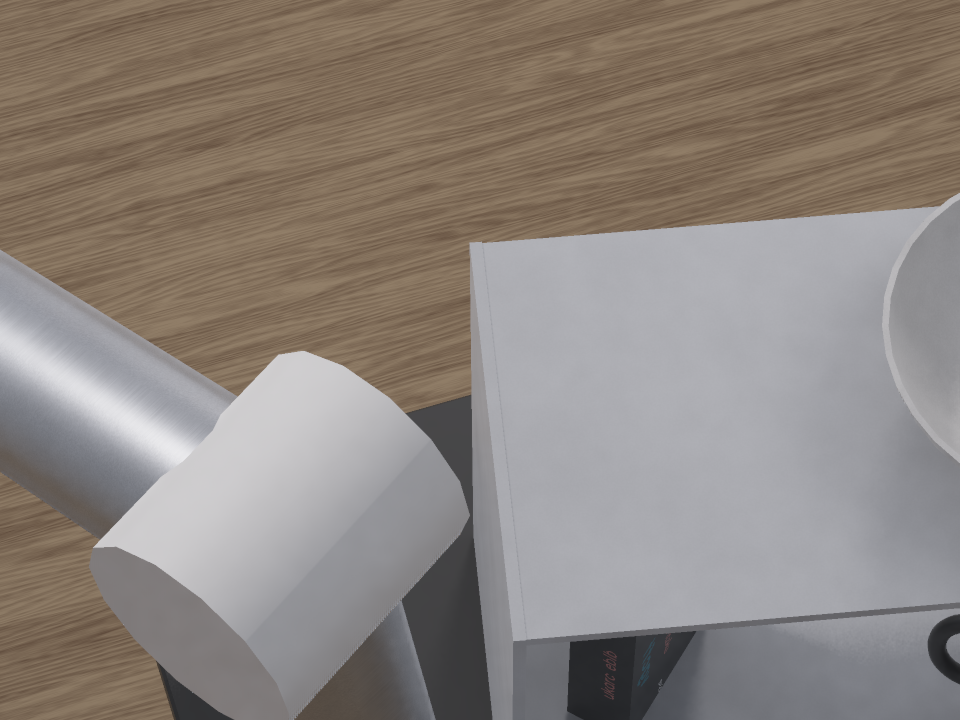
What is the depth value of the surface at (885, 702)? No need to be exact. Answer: The depth is 1.8 meters.
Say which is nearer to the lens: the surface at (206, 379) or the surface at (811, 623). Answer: That's the surface at (206, 379).
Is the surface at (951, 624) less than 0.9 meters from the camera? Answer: No
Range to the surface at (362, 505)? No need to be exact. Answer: Approximately 1.2 meters.
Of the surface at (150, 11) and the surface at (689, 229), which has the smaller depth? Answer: The surface at (689, 229) is closer to the camera.
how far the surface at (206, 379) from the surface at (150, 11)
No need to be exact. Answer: Roughly 1.7 meters.
